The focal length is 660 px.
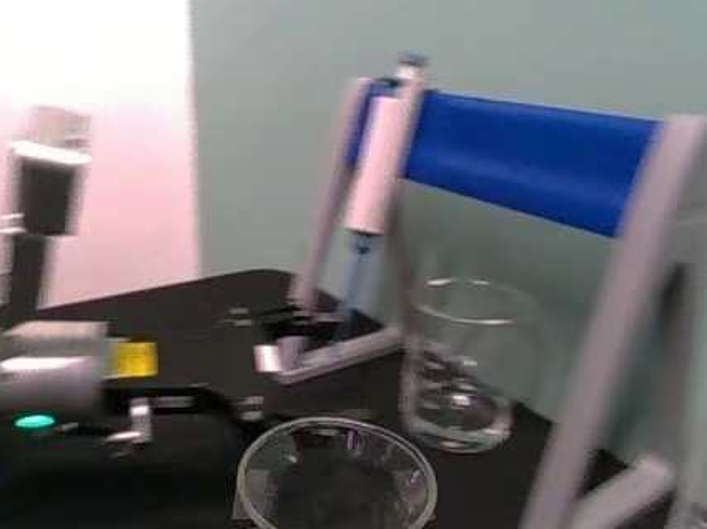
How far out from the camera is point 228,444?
0.508 metres

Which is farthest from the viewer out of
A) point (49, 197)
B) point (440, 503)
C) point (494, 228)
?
point (494, 228)

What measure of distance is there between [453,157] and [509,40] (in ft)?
0.454

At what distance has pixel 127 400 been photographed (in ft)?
1.135

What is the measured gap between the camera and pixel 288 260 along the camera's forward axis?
0.905 meters

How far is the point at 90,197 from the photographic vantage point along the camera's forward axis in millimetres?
1002

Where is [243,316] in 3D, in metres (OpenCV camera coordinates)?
(-0.068, 0.032, 0.400)

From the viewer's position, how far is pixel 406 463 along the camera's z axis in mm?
168

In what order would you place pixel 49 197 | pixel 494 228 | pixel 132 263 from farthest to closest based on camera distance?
pixel 132 263, pixel 494 228, pixel 49 197

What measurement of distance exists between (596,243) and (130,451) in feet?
1.300

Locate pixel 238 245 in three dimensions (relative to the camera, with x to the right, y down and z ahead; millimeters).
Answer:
(-180, -29, 1017)

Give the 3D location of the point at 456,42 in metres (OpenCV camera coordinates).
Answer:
(0.091, -0.197, 0.599)

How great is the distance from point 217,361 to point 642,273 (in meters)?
0.240

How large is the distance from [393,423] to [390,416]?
11 millimetres

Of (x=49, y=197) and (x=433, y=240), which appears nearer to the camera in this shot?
(x=49, y=197)

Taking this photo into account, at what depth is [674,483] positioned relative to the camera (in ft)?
1.589

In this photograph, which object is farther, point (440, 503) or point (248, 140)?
point (248, 140)

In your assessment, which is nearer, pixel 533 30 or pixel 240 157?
pixel 533 30

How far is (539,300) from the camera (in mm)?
578

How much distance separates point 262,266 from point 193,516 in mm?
563

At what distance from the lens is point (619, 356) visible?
37.6 centimetres

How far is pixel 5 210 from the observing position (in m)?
0.932

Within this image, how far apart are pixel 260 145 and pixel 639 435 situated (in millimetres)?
604
